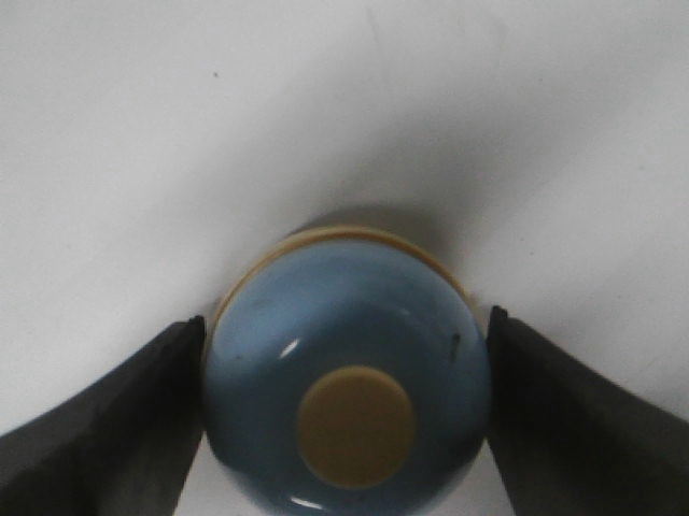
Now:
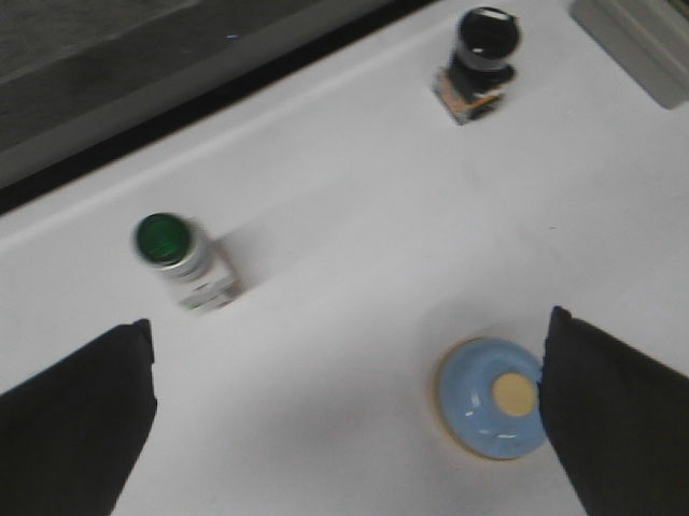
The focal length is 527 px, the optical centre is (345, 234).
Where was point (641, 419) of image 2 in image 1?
on the gripper
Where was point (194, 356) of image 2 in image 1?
out of view
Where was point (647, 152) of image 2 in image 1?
out of view
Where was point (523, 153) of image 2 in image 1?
out of view
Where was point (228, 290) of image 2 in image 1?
out of view
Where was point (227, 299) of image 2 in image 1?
out of view
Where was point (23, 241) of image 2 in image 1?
out of view
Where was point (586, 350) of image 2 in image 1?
on the gripper
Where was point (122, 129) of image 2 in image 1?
out of view
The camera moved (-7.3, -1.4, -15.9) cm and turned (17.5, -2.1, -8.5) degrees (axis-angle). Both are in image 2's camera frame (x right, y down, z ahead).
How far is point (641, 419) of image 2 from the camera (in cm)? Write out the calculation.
In image 1: it moves with the camera, so can't triangulate
Estimated depth ≈ 7.2 cm
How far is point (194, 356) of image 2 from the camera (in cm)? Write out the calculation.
In image 1: out of view, so can't triangulate
Estimated depth ≈ 28.4 cm
